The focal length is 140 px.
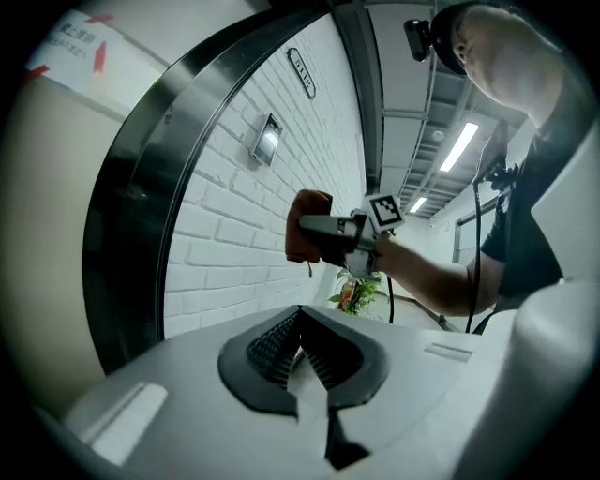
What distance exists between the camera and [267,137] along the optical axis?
0.355 metres

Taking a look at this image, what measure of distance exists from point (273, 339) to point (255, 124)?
481 mm

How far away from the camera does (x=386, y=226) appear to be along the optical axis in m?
0.220

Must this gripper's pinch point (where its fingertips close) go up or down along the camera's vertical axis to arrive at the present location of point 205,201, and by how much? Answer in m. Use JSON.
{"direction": "up", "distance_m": 0.138}

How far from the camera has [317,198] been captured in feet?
0.847

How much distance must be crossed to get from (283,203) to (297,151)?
0.792ft

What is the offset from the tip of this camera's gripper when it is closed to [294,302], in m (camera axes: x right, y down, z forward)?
(-0.045, 0.345, 0.729)

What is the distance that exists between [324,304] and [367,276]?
1.581m

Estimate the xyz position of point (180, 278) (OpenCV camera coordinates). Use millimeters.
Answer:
(-263, 88, 249)

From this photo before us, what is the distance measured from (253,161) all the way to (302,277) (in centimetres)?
69.1

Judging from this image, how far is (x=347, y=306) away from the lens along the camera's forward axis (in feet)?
4.754

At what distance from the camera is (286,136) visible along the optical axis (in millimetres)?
460

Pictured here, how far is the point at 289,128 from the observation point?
46.2 centimetres

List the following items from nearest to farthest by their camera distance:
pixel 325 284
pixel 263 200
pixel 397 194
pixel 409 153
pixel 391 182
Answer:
1. pixel 263 200
2. pixel 325 284
3. pixel 409 153
4. pixel 391 182
5. pixel 397 194

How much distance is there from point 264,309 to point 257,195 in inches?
18.34

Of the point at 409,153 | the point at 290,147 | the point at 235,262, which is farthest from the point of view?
the point at 409,153

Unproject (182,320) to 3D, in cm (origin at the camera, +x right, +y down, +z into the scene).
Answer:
(-28.4, 19.6, 25.3)

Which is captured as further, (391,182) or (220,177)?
(391,182)

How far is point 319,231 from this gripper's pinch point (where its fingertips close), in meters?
0.156

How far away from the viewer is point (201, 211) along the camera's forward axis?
10.71 inches

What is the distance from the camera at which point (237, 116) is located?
27.7 centimetres

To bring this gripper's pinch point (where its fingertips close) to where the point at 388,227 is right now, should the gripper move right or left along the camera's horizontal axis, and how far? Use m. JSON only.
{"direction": "right", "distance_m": 0.142}

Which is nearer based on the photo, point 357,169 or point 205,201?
point 205,201

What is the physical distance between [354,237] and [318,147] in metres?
0.689

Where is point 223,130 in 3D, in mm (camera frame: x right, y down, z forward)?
(-182, -255, 261)

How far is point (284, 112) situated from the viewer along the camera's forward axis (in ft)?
1.357
